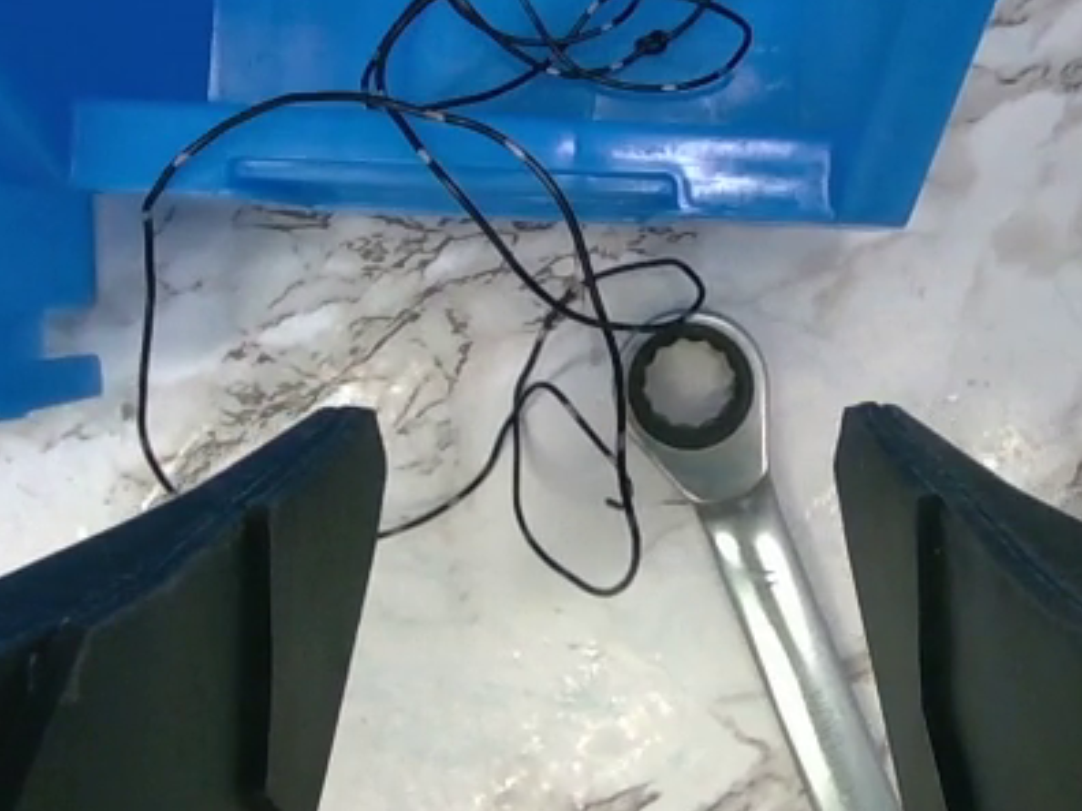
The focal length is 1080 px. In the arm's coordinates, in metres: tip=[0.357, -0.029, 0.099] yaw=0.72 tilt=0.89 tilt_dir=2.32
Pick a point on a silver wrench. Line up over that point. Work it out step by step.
Silver wrench: pixel (714, 457)
Where the gripper would land: (633, 393)
Gap right in the picture: about 0.017 m
Gap up in the picture: about -0.014 m
Picture right, in the arm's axes = (cos(yaw), sin(yaw)) = (cos(0.72), sin(0.72)) = (0.752, 0.659)
Picture up, in the arm's axes = (-sin(yaw), cos(yaw)) = (-0.659, 0.752)
Move = gap right * picture right + gap up * picture up = 0.017 * (0.752, 0.659) + (-0.014) * (-0.659, 0.752) = (0.022, 0.001) m
New position = tip + move = (0.357, -0.029) + (0.022, 0.001) = (0.379, -0.028) m
Distance to move = sqrt(0.022^2 + 0.001^2) = 0.022 m
Lined up to begin with (within 0.02 m)? 0.022 >= 0.02, so no
